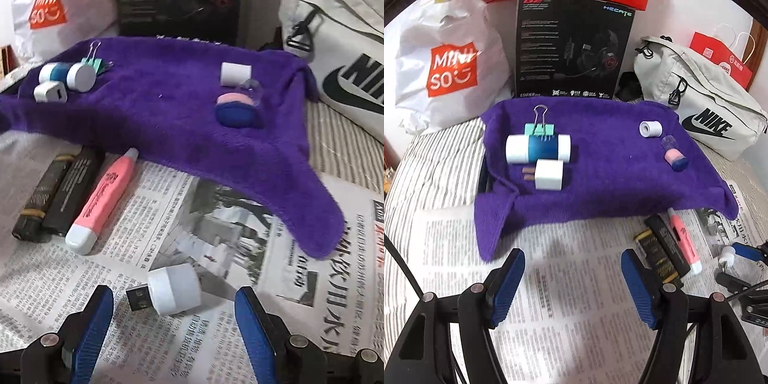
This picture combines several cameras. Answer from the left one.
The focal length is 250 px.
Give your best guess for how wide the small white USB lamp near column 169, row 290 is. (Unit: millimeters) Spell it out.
twenty-two millimetres
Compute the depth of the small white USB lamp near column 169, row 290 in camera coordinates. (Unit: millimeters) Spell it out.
one hundred eleven millimetres
